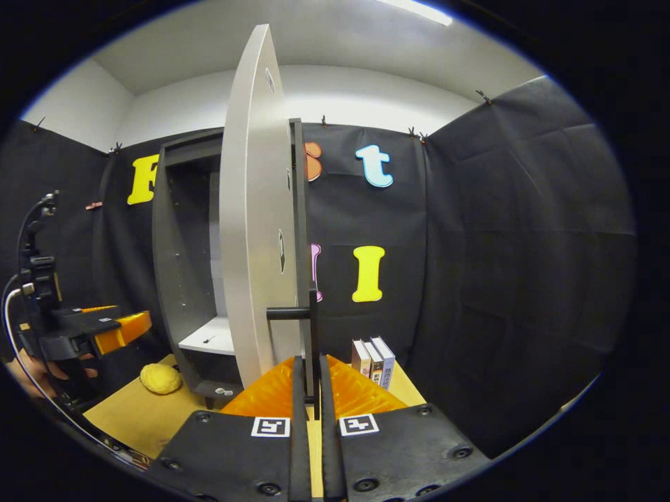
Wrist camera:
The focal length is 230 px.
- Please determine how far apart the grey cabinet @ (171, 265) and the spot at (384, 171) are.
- roughly 105.0 cm
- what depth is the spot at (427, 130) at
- roughly 119.0 cm
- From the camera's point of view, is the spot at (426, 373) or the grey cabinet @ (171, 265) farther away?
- the spot at (426, 373)
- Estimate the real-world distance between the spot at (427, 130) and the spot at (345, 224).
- roughly 96.6 cm
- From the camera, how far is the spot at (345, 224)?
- roughly 104.3 cm
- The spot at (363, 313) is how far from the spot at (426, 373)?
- roughly 54.2 cm
